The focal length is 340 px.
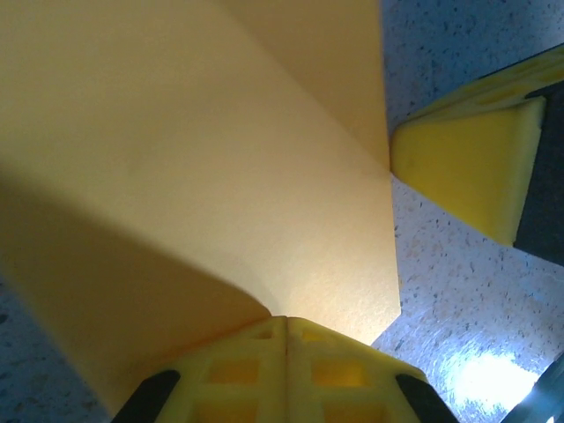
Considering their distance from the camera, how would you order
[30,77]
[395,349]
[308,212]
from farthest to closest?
1. [395,349]
2. [308,212]
3. [30,77]

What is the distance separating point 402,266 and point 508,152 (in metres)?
0.070

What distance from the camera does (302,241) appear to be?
0.361ft

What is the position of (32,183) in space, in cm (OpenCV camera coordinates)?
(-5.3, -0.6, 7.2)

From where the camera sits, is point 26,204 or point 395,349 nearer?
point 26,204

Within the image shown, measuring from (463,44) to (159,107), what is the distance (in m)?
0.124

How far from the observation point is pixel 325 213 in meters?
0.113

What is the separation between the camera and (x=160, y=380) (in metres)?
0.061

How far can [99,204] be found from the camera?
0.259 feet

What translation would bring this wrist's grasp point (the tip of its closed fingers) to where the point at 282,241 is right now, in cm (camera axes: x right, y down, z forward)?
(-0.1, -2.5, 1.3)

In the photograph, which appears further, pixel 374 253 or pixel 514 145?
pixel 374 253

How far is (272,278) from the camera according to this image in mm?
106

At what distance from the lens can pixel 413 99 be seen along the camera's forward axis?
127 mm

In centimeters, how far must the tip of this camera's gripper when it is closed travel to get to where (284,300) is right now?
1.7

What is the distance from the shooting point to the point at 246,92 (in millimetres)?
94

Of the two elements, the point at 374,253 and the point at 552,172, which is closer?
the point at 552,172

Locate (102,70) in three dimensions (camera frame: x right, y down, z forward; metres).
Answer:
(-0.040, -0.031, 0.076)

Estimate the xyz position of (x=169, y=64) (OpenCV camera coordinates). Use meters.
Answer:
(-0.027, -0.036, 0.083)

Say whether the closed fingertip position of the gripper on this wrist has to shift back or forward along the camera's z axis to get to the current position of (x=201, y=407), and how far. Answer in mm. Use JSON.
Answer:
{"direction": "back", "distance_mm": 34}

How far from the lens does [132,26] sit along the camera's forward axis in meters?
0.078

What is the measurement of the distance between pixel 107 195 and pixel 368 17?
0.097m

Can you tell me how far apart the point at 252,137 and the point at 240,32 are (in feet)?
0.092

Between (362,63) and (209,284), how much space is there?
3.35 inches

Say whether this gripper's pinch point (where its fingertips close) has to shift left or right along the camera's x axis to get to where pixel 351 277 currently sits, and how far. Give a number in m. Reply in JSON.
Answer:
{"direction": "right", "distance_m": 0.023}

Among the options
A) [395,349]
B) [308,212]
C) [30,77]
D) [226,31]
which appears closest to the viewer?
[30,77]

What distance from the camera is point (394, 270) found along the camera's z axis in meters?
0.133

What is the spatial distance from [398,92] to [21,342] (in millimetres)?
131
